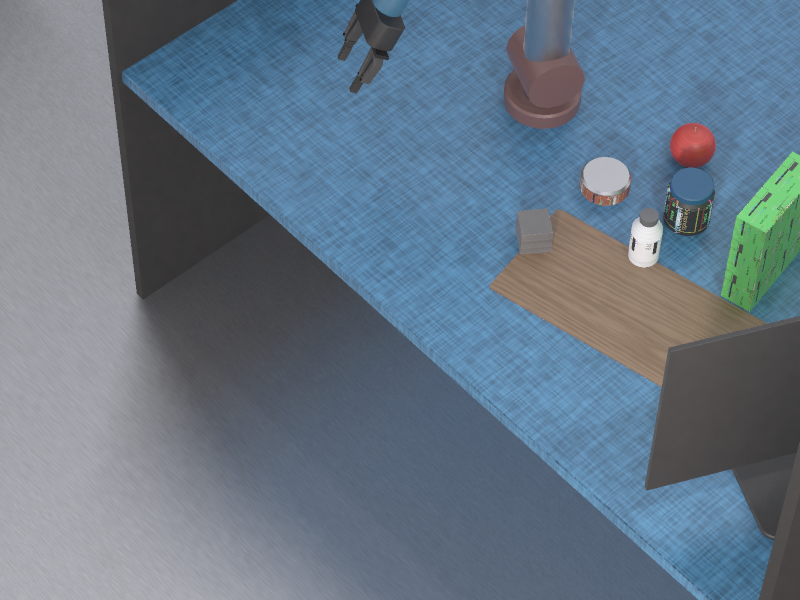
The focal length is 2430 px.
(1) How far away from the viewer does the box at 765,237 sit?
A. 3.77 metres
B. 2.46 metres
Solution: A.
(2) please estimate depth for point 713,16
A. 6.39 metres
B. 4.33 metres
Solution: B.
(3) From the camera, how far is point 501,67?
A. 9.24 metres
B. 0.90 metres
C. 4.25 metres
D. 1.95 metres
Solution: C.
(4) I want to know how far the can at 605,181 is from the camera.
A. 0.92 metres
B. 0.44 metres
C. 1.93 metres
D. 4.05 metres
Solution: D.
(5) How far away from the viewer does point 746,500 sit?
A. 3.71 metres
B. 2.49 metres
C. 1.67 metres
D. 1.12 metres
Solution: A.
(6) Please report the distance between the lens and the block at 534,231.
A. 18.87 metres
B. 6.66 metres
C. 3.96 metres
D. 11.21 metres
Solution: C.
(7) what is distance of the bottle at 645,239 to the camera
A. 1.97 metres
B. 0.50 metres
C. 0.99 metres
D. 3.92 metres
Solution: D.
